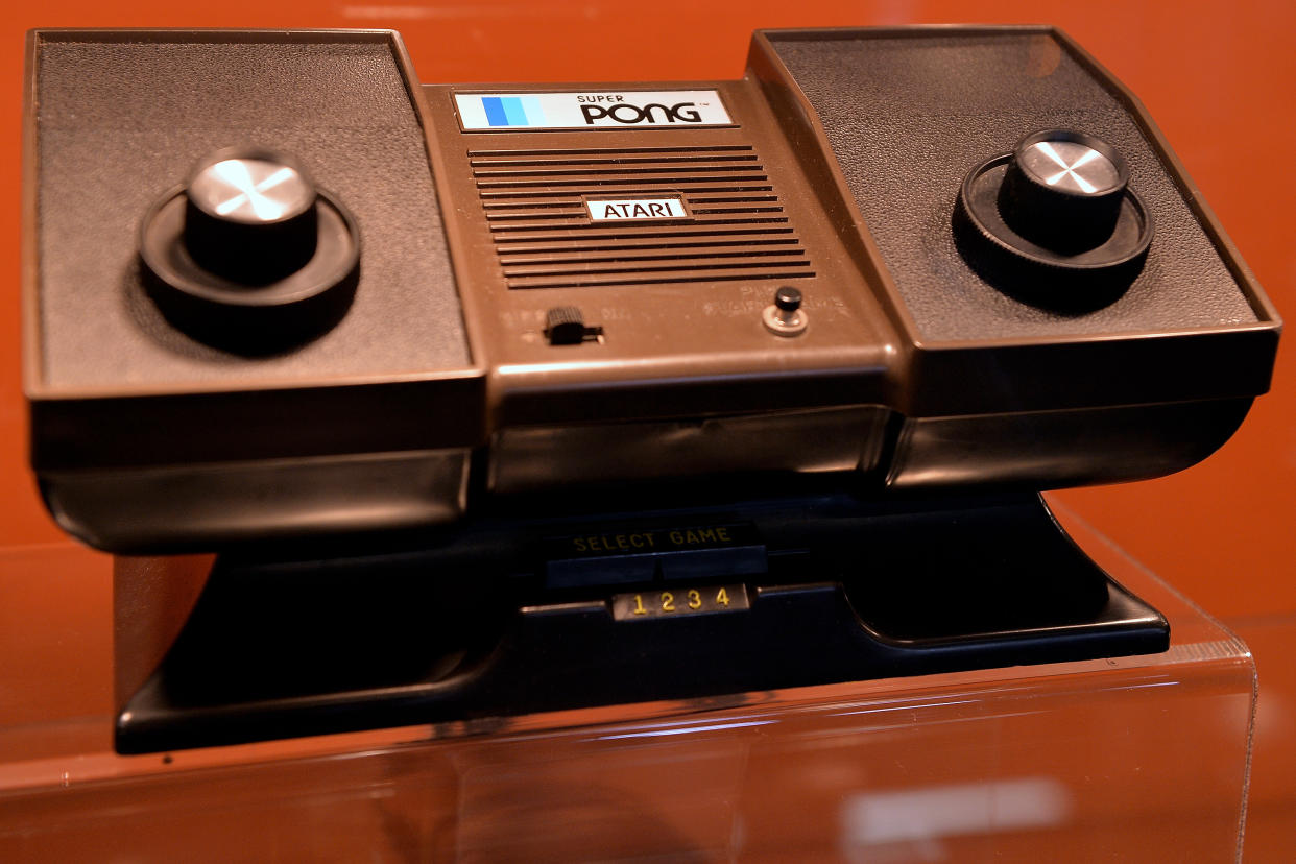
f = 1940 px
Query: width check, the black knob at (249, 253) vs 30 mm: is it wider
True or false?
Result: true
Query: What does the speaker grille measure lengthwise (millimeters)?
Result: 94 mm
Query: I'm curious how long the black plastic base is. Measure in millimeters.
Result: 306 mm
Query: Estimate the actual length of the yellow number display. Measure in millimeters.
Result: 41 mm
